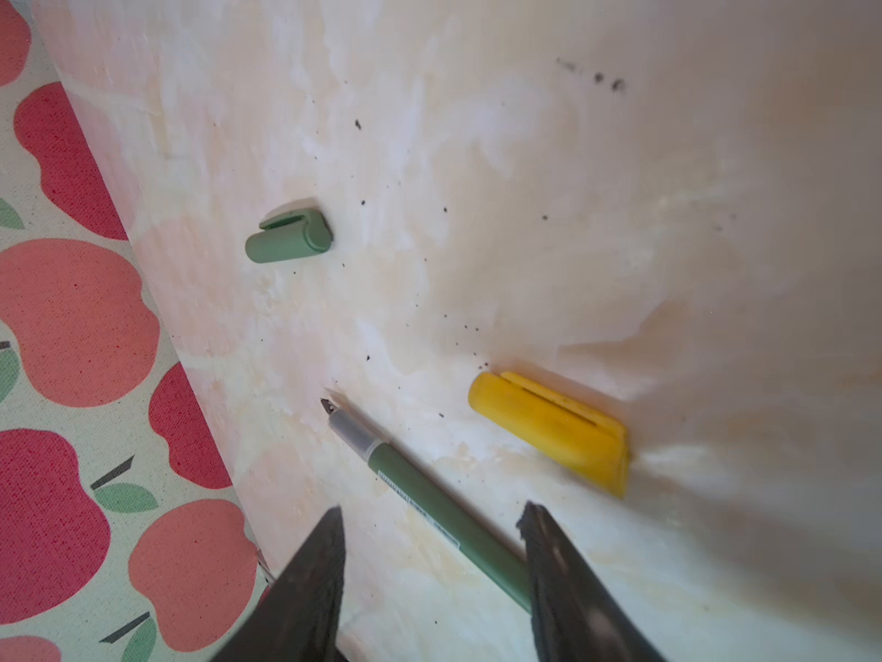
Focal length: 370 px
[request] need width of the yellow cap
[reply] 1.4 centimetres
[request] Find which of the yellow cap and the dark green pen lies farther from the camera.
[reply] the dark green pen
